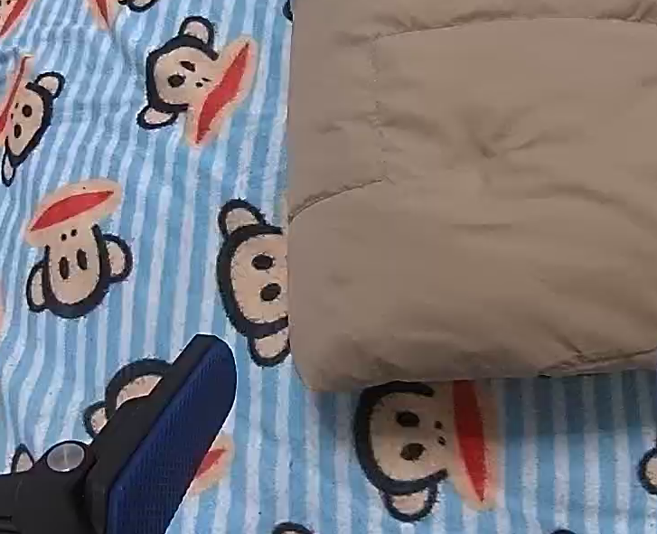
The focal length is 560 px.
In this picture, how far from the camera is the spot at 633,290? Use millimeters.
160 mm
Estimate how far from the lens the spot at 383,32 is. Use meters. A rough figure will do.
0.20 m
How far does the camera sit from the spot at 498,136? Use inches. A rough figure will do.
7 in
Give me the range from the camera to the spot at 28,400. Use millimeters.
275 mm
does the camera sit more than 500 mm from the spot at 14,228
no
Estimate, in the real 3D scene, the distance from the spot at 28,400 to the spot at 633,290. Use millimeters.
298 mm
